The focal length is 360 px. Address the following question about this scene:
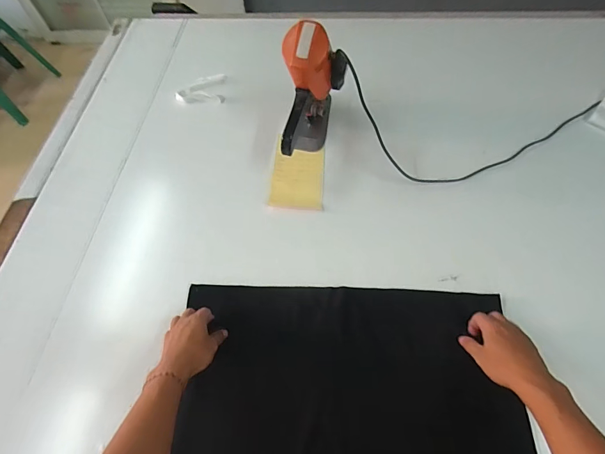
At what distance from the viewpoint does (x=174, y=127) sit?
0.807m

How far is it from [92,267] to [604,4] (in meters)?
1.814

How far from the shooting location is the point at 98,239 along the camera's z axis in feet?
2.290

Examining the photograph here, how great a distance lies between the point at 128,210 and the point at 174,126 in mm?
220

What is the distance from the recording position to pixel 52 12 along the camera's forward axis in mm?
1937

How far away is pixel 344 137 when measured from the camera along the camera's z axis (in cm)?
79.9

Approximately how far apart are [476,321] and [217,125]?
656mm

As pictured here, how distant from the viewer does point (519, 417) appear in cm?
48.6

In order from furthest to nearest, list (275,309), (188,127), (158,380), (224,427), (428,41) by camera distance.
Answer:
(188,127), (428,41), (275,309), (224,427), (158,380)

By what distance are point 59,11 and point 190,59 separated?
163.6 cm

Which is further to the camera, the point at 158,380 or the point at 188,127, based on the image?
the point at 188,127

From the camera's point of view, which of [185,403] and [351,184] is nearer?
[185,403]

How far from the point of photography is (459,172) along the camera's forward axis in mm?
746

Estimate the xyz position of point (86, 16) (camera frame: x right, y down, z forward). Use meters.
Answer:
(-1.212, -1.176, 1.999)

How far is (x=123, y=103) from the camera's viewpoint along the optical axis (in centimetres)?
86.7

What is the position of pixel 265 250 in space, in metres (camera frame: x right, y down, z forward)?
(-0.077, 0.048, 0.735)

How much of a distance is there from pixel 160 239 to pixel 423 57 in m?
0.634

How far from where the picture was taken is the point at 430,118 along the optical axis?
741mm

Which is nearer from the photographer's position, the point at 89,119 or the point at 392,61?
the point at 392,61

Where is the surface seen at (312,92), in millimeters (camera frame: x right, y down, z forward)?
(18, -246, 651)

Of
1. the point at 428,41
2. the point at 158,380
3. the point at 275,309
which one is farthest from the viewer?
the point at 428,41

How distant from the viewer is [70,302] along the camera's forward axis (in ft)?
2.090

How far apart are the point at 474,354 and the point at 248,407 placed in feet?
1.107
